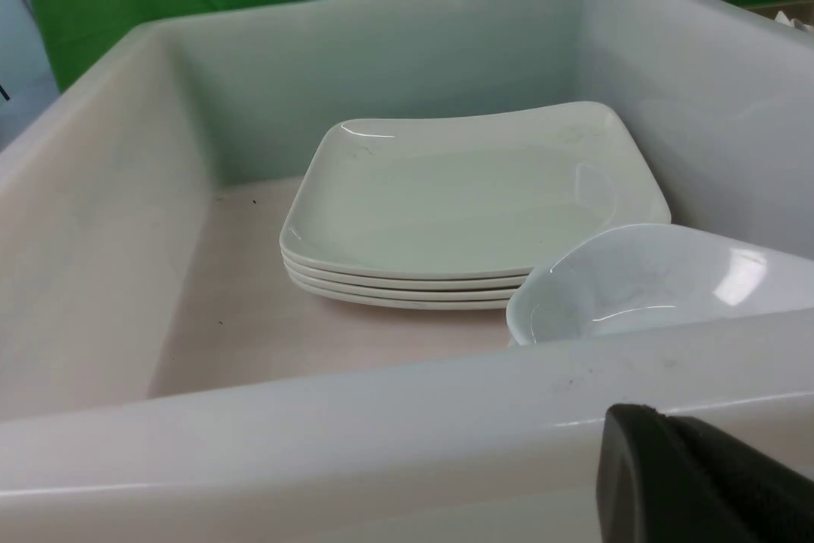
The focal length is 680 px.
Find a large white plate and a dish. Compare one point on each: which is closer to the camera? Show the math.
Large white plate: pixel (442, 198), depth: about 49.3 cm
Dish: pixel (653, 276), depth: about 32.1 cm
Depths: 32.1 < 49.3
Answer: dish
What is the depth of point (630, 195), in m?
0.445
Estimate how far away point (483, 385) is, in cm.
15.3
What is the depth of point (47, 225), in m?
0.322
